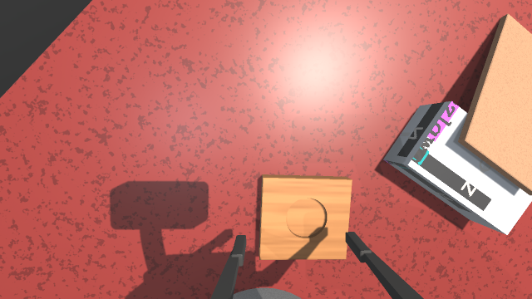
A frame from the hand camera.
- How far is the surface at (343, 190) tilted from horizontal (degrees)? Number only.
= 0
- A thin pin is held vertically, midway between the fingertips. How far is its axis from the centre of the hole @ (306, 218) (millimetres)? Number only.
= 15
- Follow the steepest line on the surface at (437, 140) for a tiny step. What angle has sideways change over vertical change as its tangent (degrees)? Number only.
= 90
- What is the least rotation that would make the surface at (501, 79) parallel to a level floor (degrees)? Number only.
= 16
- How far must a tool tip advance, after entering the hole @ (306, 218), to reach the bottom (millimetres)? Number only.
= 3
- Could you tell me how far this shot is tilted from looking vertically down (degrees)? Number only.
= 7
